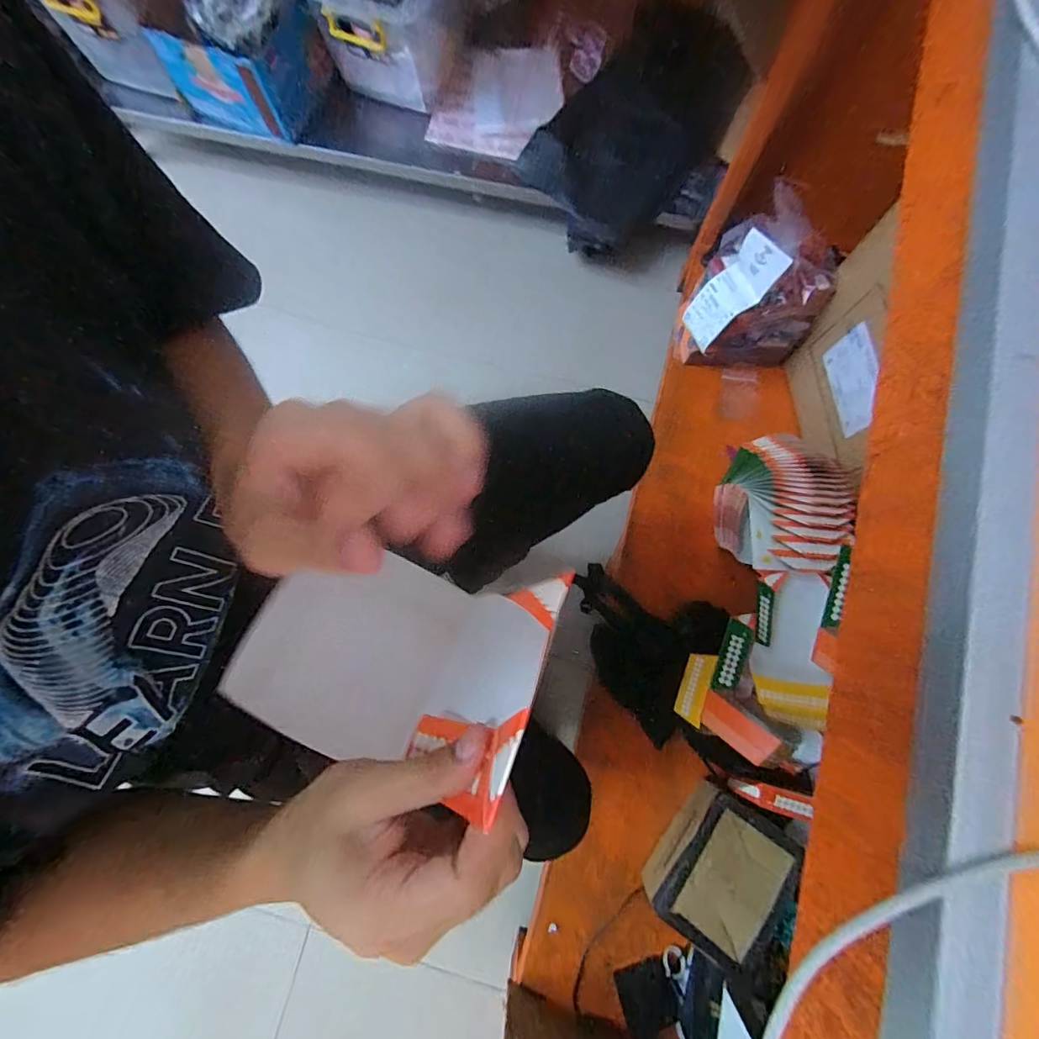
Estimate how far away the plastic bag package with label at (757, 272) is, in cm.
82.8
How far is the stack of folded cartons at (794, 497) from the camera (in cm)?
72.1
